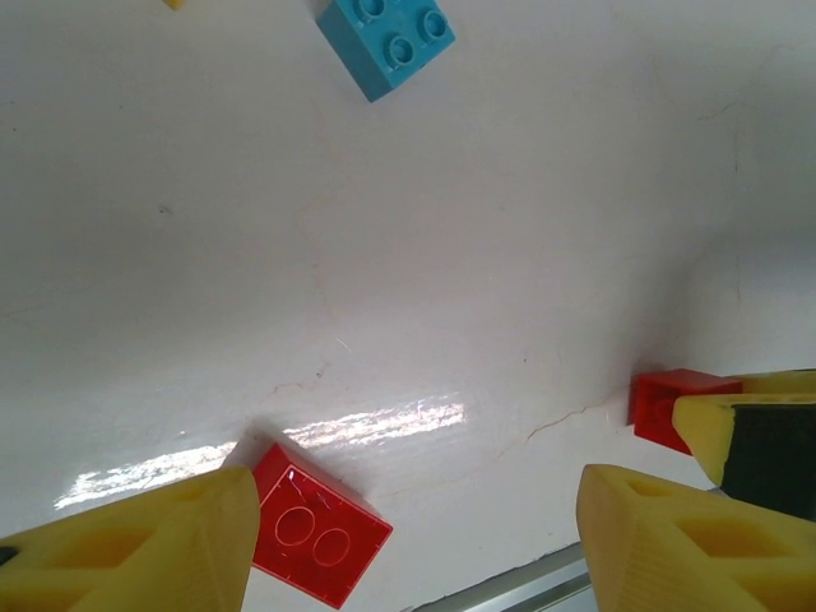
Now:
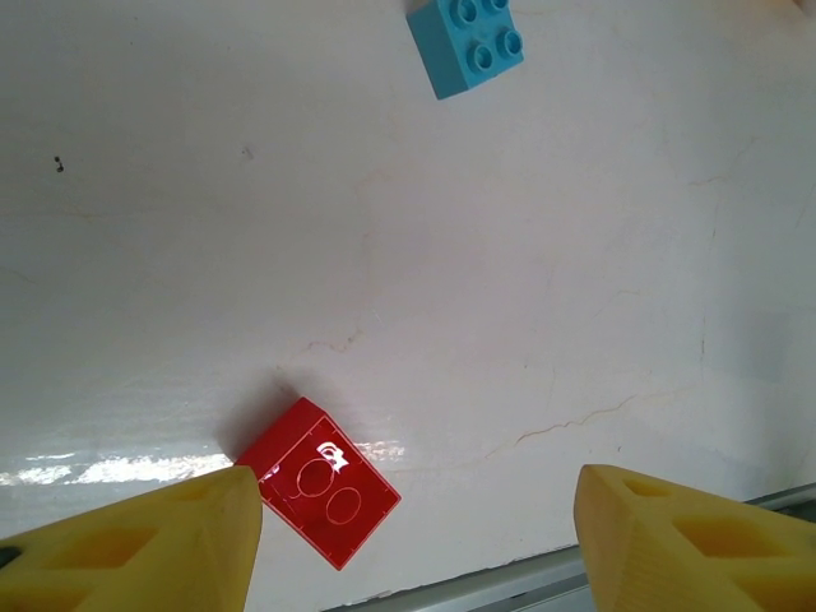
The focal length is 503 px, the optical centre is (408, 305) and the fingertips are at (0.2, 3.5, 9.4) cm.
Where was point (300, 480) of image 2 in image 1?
[278, 531]
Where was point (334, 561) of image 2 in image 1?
[331, 601]
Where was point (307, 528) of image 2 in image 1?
[295, 576]
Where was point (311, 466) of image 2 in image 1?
[288, 515]
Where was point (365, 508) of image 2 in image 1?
[355, 545]
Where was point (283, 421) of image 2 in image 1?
[259, 470]
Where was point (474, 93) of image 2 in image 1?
[405, 89]
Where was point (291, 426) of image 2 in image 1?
[264, 476]
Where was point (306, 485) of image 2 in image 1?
[286, 534]
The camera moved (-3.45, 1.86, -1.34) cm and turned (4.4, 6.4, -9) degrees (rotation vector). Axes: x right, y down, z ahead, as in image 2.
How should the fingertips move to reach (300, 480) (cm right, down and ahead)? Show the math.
Same point in image 1: (278, 531)
Lens distortion: small
Corrected for the turn = (278, 531) rotated by (-4.4, -6.4, 9) degrees = (170, 560)
Disparity in x = 170 − 300 = -130 px
Pixels from centre = 170 − 408 = -238 px
Depth = (focal length × move right − pixels from centre × move ahead) / disparity = (503 × (-3.45) − (-238) × (-1.34)) / (-130) = (-1735.35 − 318.92) / (-130) = -2054.27 / (-130) = 15.8 cm
Right of the camera = (x − centre x) × depth / focal length = (300 − 408) × 15.8 / 503 = -3.4 cm
Down from the camera = (y − centre y) × depth / focal length = (480 − 305) × 15.8 / 503 = 5.5 cm
From the fingertips = (right, down, depth) − fingertips = (-3.4, 5.5, 15.8) − (0.2, 3.5, 9.4) = (-3.6, 2.0, 6.4) cm
Would the fingertips close on that exact spot? no
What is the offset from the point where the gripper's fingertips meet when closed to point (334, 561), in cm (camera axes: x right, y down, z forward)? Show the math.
Same point in image 1: (331, 601)
Lens distortion: small
Corrected for the turn = (331, 601) rotated by (-4.4, -6.4, 9) degrees = (214, 644)
Disparity in x = 214 − 334 = -120 px
Pixels from centre = 214 − 408 = -194 px
Depth = (focal length × move right − pixels from centre × move ahead) / disparity = (503 × (-3.45) − (-194) × (-1.34)) / (-120) = (-1735.35 − 259.96) / (-120) = -1995.31 / (-120) = 16.6 cm
Right of the camera = (x − centre x) × depth / focal length = (334 − 408) × 16.6 / 503 = -2.4 cm
Down from the camera = (y − centre y) × depth / focal length = (561 − 305) × 16.6 / 503 = 8.4 cm
From the fingertips = (right, down, depth) − fingertips = (-2.4, 8.4, 16.6) − (0.2, 3.5, 9.4) = (-2.6, 4.9, 7.2) cm
Would the fingertips close on that exact spot? no
